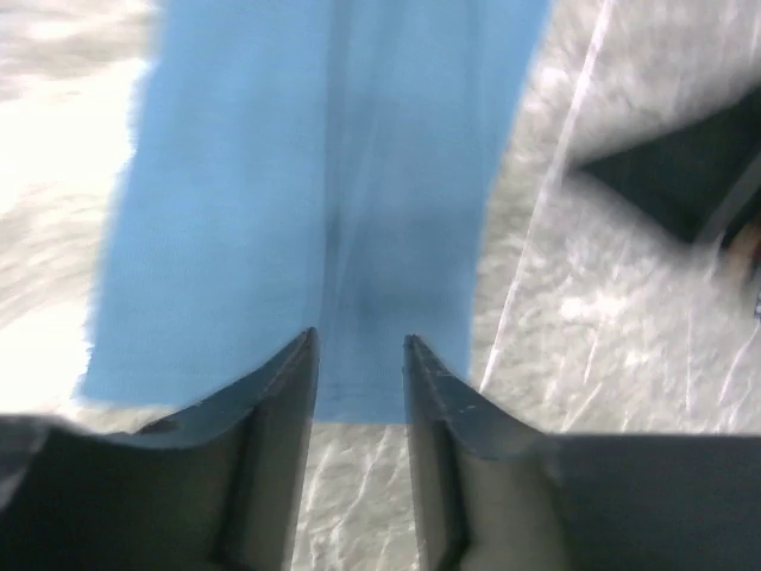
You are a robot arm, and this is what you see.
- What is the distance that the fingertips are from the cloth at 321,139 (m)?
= 0.119
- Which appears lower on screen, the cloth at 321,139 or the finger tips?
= the finger tips
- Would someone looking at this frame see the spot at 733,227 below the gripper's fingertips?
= no
